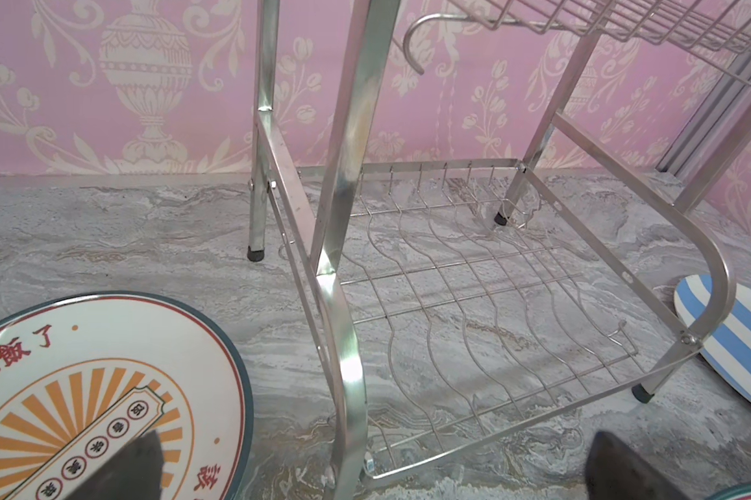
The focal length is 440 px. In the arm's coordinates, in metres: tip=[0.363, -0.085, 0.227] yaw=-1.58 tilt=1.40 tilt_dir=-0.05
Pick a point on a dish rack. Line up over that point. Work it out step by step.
Dish rack: pixel (437, 255)
Going straight down, the gripper lands: below the image
Error right in the image ≈ 0.124 m
Error up in the image ≈ 0.313 m
Image right, in the arm's axes = (cos(yaw), sin(yaw)) = (cos(-1.58), sin(-1.58)) = (-0.009, -1.000)
Image up, in the arm's axes = (-sin(yaw), cos(yaw)) = (1.000, -0.009)
Move = error right * image right + error up * image up = 0.124 * (-0.009, -1.000) + 0.313 * (1.000, -0.009) = (0.312, -0.127) m
Target = tip + move = (0.363, -0.085) + (0.312, -0.127) = (0.675, -0.212) m
Distance to move = sqrt(0.312^2 + (-0.127)^2) = 0.337 m
Lined up before moving (within 0.02 m)? 0.337 >= 0.02, so no
